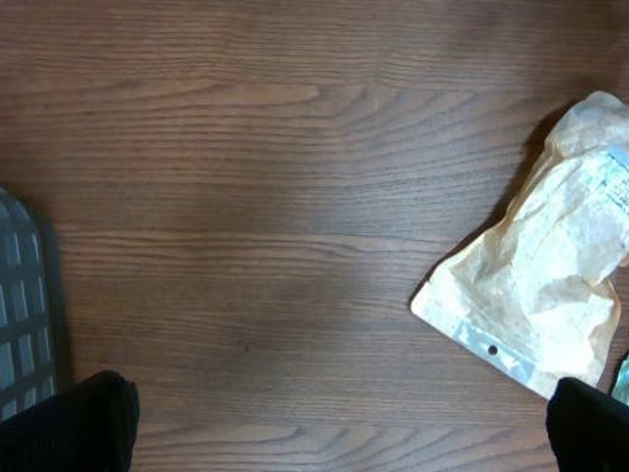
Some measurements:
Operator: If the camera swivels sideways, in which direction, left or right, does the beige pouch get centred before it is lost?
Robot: right
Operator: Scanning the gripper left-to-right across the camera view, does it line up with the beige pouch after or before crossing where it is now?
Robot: after
